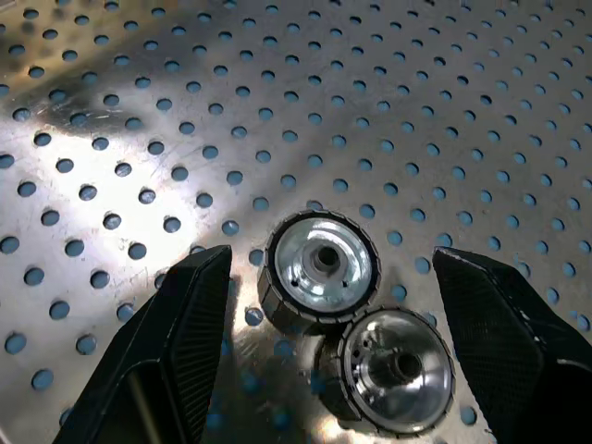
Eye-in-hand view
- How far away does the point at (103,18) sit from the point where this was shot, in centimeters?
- Roughly 16.1cm from the viewpoint.
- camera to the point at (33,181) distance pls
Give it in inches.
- The camera is 5.2in from the point at (33,181).
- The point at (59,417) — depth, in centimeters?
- Around 10.4cm.
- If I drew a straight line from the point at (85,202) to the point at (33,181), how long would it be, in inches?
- Best guess: 0.8in.
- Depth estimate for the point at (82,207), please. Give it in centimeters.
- Close to 13.0cm.
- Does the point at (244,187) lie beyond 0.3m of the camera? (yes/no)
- No
